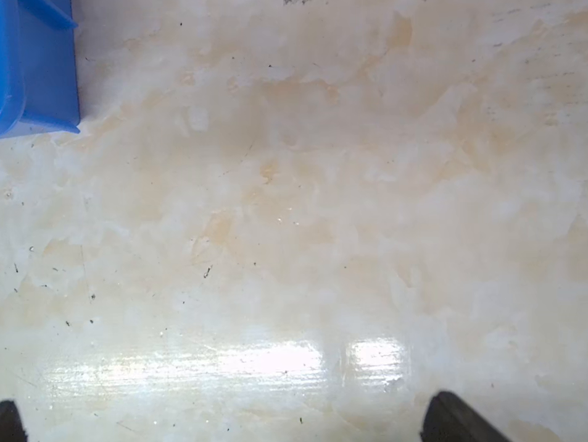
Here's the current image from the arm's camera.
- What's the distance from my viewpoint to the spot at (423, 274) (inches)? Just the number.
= 10.8
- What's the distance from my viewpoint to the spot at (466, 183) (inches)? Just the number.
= 10.7
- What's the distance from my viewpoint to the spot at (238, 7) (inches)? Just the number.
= 10.1
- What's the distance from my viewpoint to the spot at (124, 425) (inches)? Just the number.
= 10.9
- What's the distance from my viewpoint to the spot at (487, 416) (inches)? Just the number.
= 11.1
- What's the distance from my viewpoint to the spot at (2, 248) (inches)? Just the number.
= 10.4
